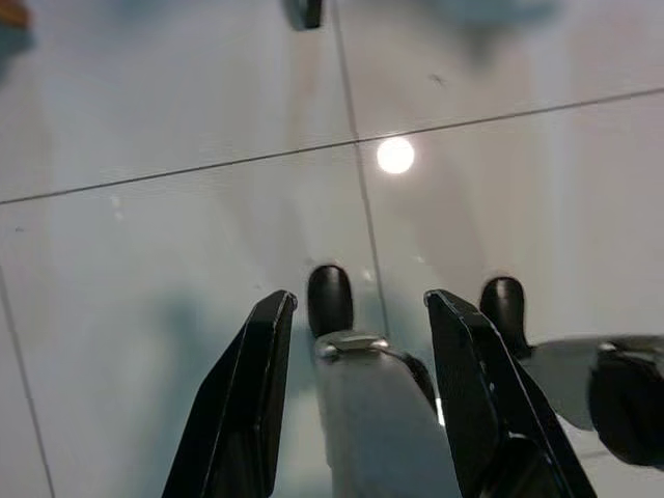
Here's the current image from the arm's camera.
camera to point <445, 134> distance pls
25.1 inches or so.
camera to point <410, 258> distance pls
25.0 inches or so.
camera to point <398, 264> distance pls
24.9 inches or so.
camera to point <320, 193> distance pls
24.5 inches or so.
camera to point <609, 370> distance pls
13.7 inches or so.
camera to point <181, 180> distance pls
23.8 inches or so.
